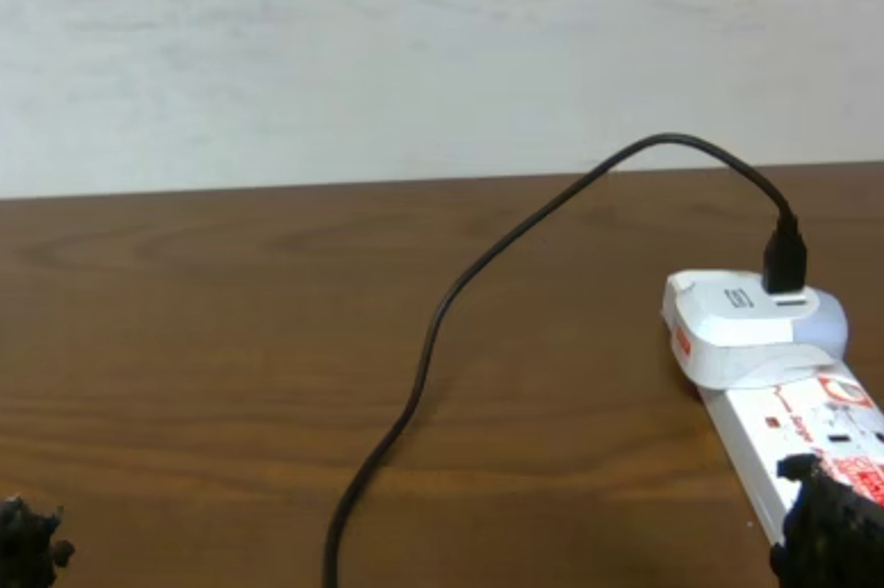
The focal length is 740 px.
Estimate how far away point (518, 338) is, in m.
0.414
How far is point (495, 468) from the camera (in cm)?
33.1
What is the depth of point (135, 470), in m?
0.350
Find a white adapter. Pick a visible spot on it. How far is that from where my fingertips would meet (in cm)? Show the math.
Where the fingertips would meet: pixel (392, 564), depth: about 9.5 cm
White adapter: pixel (757, 343), depth: about 32.0 cm
Forward = object depth - fingertip depth = 32.0 - 9.5 = 22.5 cm
Right of the fingertips: about 15.8 cm
Down from the fingertips: about -1.3 cm
Distance = sqrt(forward^2 + right^2 + down^2) = sqrt(22.5^2 + 15.8^2 + (-1.3)^2) = 27.5 cm
